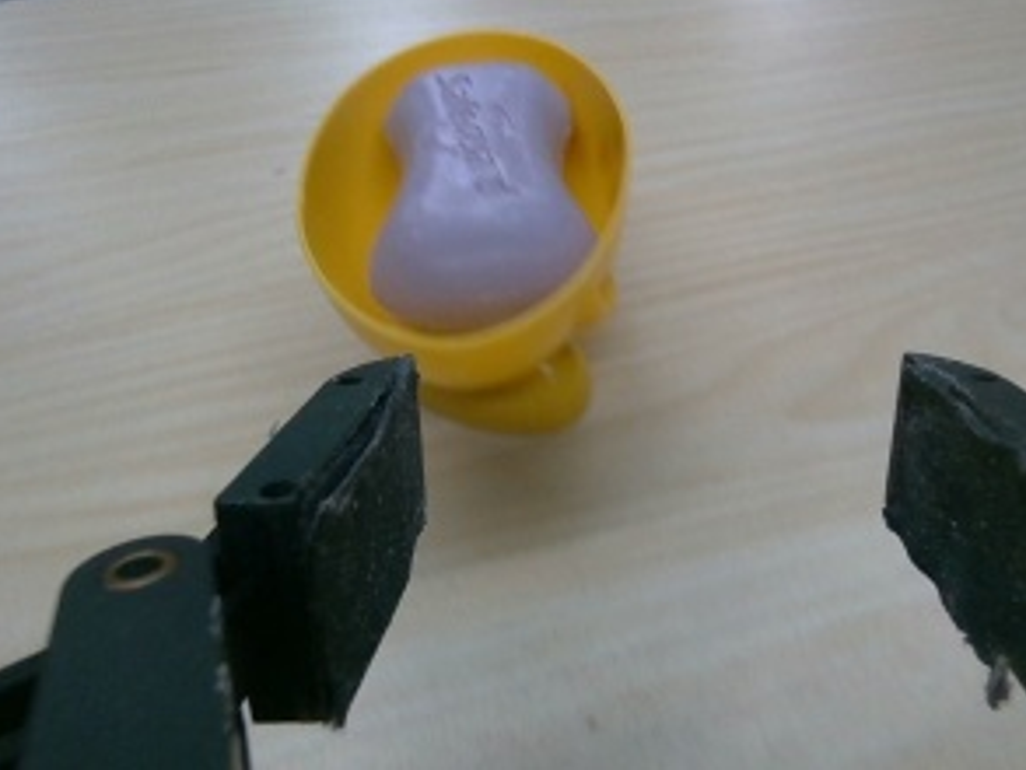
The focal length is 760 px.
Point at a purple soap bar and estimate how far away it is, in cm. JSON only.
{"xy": [488, 236], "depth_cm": 15.7}
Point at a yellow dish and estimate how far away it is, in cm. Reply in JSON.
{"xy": [502, 376], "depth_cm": 15.6}
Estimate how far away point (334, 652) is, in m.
0.07
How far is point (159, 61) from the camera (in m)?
0.33
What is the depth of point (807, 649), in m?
0.16
